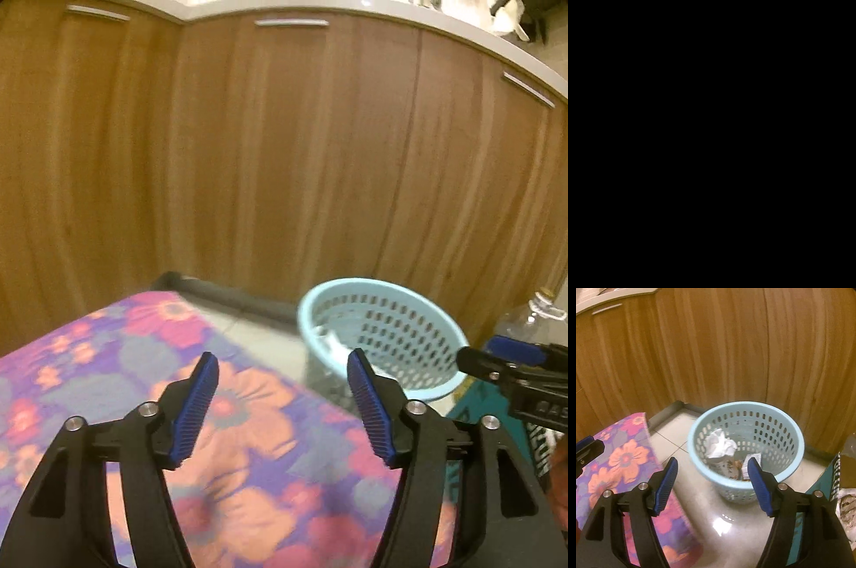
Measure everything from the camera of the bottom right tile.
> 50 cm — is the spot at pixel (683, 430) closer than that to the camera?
no
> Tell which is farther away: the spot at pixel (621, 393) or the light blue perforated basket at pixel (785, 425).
the spot at pixel (621, 393)
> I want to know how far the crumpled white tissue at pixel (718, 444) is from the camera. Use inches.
14.0 in
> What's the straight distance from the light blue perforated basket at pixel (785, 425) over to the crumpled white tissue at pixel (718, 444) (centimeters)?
19.0 cm
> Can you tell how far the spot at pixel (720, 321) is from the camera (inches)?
13.2 in
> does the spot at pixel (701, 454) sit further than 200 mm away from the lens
yes
